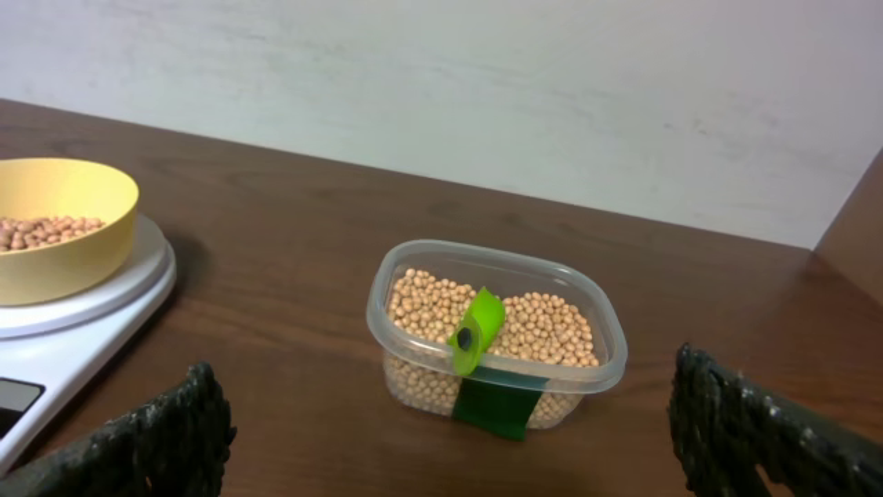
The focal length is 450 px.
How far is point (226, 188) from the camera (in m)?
0.494
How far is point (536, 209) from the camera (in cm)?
60.6
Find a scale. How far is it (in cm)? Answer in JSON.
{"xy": [65, 333], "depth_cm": 26.4}
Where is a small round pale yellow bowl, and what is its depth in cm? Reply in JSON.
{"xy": [50, 187], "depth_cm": 30.7}
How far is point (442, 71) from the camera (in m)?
0.548
